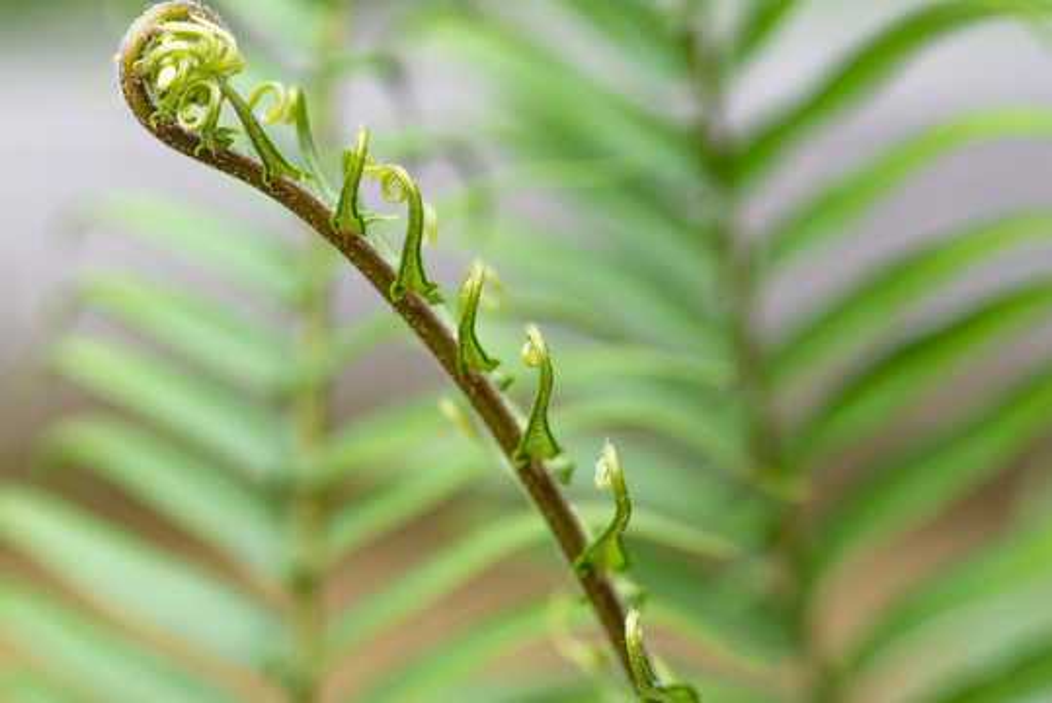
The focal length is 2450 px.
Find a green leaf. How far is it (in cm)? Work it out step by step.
Position in the image: (563, 90)
Opposite edges: (430, 22), (701, 170)
Apparent size = √((701 - 430)² + (170 - 22)²) = 309 px
True size ≈ 6.1 cm
Distance = focal length × true size / apparent size = 2450 × 6.1 / 309 = 48.4 cm
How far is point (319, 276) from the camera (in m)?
0.495
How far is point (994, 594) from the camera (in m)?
0.445
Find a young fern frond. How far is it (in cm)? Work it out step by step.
Position in the image: (539, 409)
Opposite edges: (533, 325), (561, 481)
Apparent size = √((561 - 533)² + (481 - 325)²) = 158 px
True size ≈ 1.8 cm
Distance = focal length × true size / apparent size = 2450 × 1.8 / 158 = 27.9 cm
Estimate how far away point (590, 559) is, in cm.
28.7
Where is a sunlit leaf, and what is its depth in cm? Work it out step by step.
Position in the image: (176, 403)
Opposite edges: (59, 344), (285, 467)
Apparent size = √((285 - 59)² + (467 - 344)²) = 257 px
True size ≈ 5.4 cm
Distance = focal length × true size / apparent size = 2450 × 5.4 / 257 = 51.5 cm
